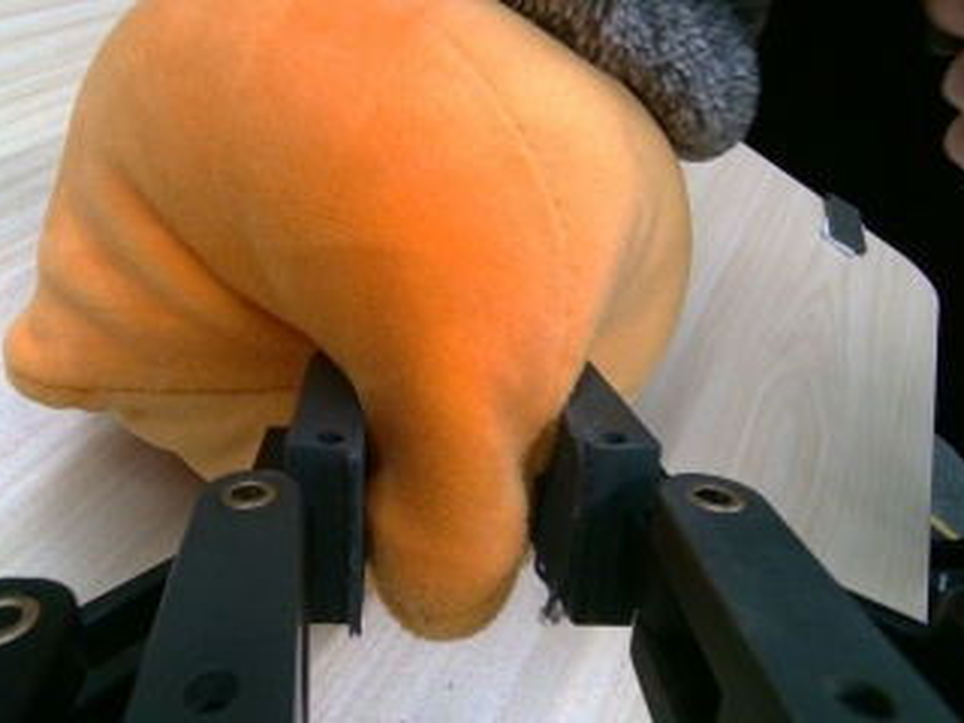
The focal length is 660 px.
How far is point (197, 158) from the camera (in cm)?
7.7
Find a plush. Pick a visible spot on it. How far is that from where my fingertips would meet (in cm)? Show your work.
Where the fingertips would meet: at (444, 404), depth ≈ 11.4 cm
Plush: at (369, 179), depth ≈ 7.0 cm
Ahead = object depth − fingertip depth = 7.0 − 11.4 = -4.4 cm
Right of the fingertips ≈ -1.2 cm
Down from the fingertips ≈ -2.7 cm
Distance = √(ahead² + right² + down²) = √((-4.4)² + (-1.2)² + (-2.7)²) = 5.3 cm
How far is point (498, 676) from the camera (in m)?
0.16
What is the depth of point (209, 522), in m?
0.06
